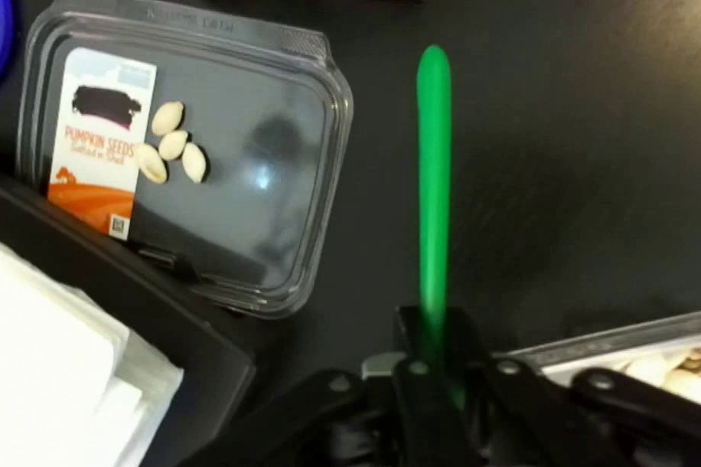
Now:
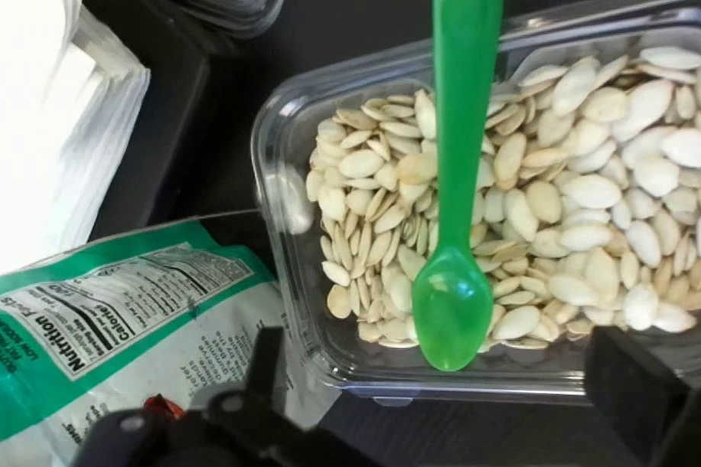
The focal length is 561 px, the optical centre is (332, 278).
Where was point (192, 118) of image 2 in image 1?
[234, 413]
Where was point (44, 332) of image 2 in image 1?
out of view
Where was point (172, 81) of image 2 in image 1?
[205, 376]
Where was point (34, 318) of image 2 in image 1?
out of view
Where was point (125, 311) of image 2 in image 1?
out of view
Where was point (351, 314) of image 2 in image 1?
out of view
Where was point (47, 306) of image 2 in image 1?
out of view
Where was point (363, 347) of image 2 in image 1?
out of view
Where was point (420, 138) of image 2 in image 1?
hidden
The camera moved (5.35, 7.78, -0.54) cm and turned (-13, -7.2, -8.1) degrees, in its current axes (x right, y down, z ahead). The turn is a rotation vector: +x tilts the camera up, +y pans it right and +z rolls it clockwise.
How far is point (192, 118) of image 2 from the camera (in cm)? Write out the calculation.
In image 1: (234, 413)
Lens distortion: small
Corrected for the turn = (234, 413) rotated by (13, 7.2, 8.1) degrees = (299, 273)
Disparity in y = 273 - 118 = 155 px
Pixels from centre = 273 - 278 = -5 px
Depth = (focal length · move down - pixels from centre · move ahead) / disparity = (561 · 7.78 - (-5) · (-0.54)) / 155 = (4364.58 - 2.7) / 155 = 4361.88 / 155 = 28.1 cm
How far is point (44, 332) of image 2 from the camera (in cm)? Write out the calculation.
In image 1: out of view, so can't triangulate
Estimated depth ≈ 20.7 cm
